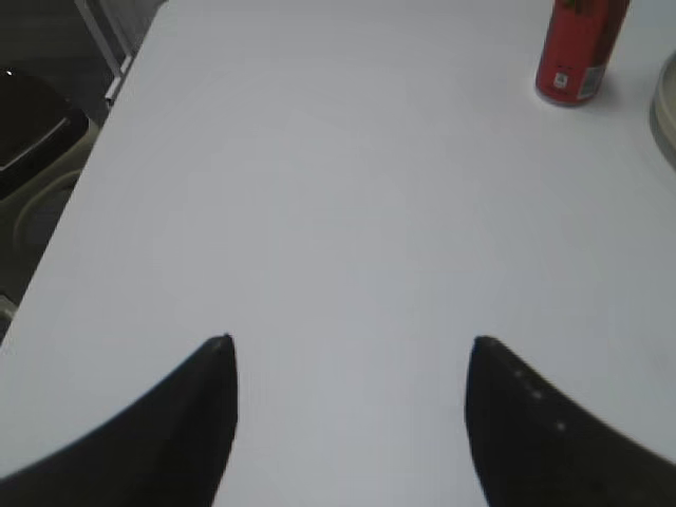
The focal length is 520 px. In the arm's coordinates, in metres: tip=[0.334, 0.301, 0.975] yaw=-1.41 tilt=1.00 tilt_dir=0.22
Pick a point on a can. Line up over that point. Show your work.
Can: pixel (580, 51)
Where the gripper would land: below the picture
Error right in the picture ≈ 0.177 m
Error up in the picture ≈ 0.326 m
Picture right, in the arm's axes = (cos(yaw), sin(yaw)) = (cos(-1.41), sin(-1.41)) = (0.160, -0.987)
Picture up, in the arm's axes = (-sin(yaw), cos(yaw)) = (0.987, 0.160)
Move = error right · picture right + error up · picture up = 0.177 · (0.160, -0.987) + 0.326 · (0.987, 0.160) = (0.350, -0.123) m
Goal = tip + move = (0.334, 0.301) + (0.350, -0.123) = (0.684, 0.178) m
Length of the move = √(0.350² + (-0.123)²) = 0.371 m
Lined up before the move (within 0.02 m)? 0.371 ≥ 0.02, so no
